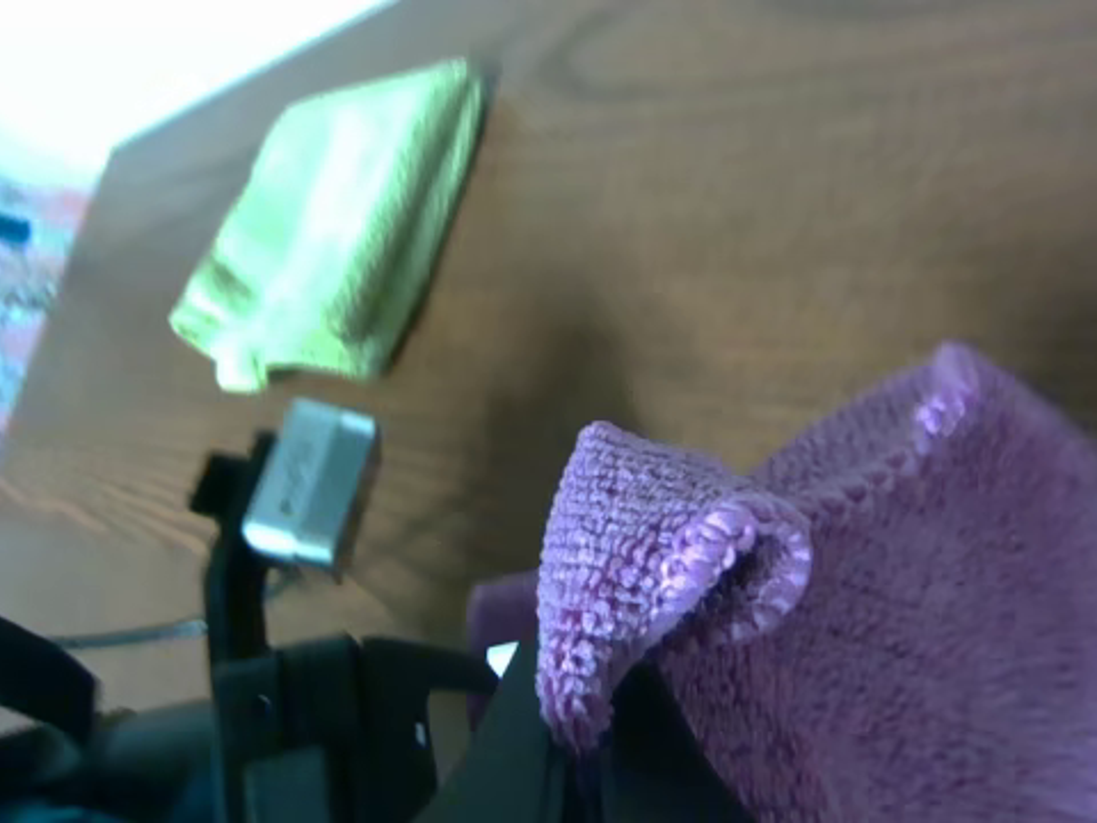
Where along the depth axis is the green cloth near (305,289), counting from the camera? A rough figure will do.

34cm

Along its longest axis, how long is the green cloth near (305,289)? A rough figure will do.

18cm

